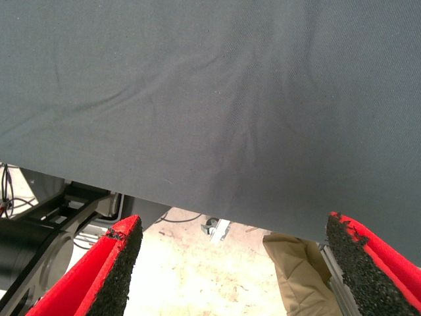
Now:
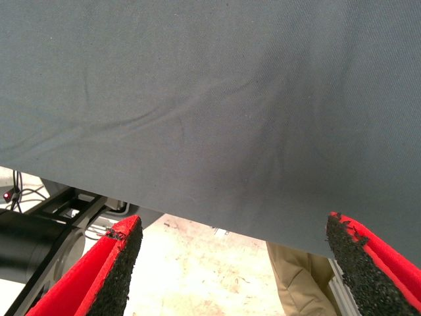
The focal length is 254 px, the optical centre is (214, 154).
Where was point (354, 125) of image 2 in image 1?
[323, 97]
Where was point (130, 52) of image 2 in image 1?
[98, 31]
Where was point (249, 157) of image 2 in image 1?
[222, 134]
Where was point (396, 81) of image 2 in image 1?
[360, 52]
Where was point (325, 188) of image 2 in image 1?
[301, 165]
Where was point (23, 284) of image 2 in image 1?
[6, 291]
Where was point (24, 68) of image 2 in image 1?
out of view
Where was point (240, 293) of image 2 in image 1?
[239, 301]
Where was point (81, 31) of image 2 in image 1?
[48, 10]
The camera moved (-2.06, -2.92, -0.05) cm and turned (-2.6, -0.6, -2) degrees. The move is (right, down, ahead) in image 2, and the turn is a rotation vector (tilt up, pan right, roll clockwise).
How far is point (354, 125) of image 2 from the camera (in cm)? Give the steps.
Match in image 1: (323, 97)
Lens distortion: small
With the camera's turn undone = (323, 97) rotated by (2.6, 0.6, 2) degrees = (330, 88)
Shift in y = 88 − 125 = -37 px
Pixels from centre = 88 − 154 = -66 px
Depth = (focal length × move down − pixels from centre × move ahead) / shift = (254 × (-2.92) − (-66) × (-0.05)) / (-37) = (-741.68 − 3.3) / (-37) = -744.98 / (-37) = 20.1 cm
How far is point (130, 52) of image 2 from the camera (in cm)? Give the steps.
Match in image 1: (98, 31)
Lens distortion: small
With the camera's turn undone = (98, 31) rotated by (2.6, 0.6, 2) degrees = (103, 13)
Shift in y = 13 − 52 = -39 px
Pixels from centre = 13 − 154 = -141 px
Depth = (focal length × move down − pixels from centre × move ahead) / shift = (254 × (-2.92) − (-141) × (-0.05)) / (-39) = (-741.68 − 7.05) / (-39) = -748.73 / (-39) = 19.2 cm
